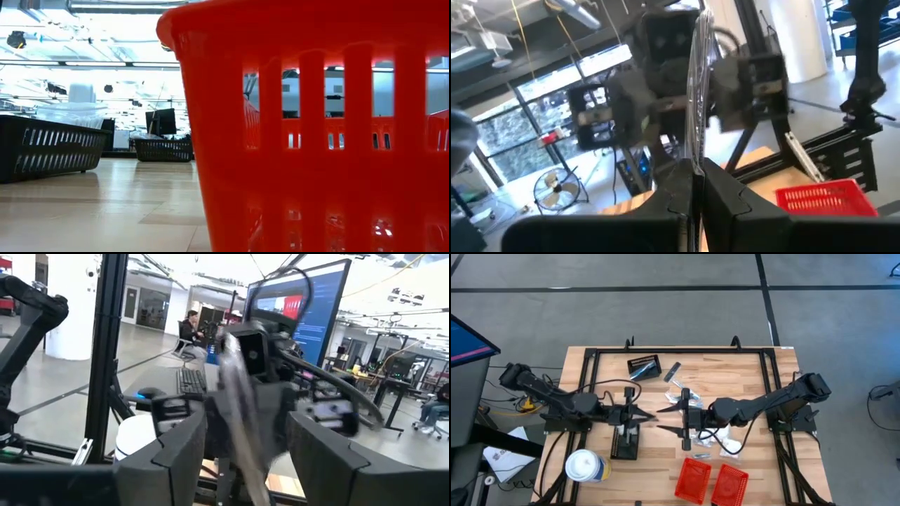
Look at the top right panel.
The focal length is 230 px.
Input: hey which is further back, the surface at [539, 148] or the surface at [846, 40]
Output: the surface at [539, 148]
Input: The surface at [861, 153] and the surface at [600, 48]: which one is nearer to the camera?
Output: the surface at [861, 153]
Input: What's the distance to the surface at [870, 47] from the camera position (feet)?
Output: 2.0 feet
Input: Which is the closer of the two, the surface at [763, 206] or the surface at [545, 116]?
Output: the surface at [763, 206]
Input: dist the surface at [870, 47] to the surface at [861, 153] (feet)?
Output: 1.0 feet
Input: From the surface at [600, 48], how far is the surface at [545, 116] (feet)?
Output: 5.1 feet
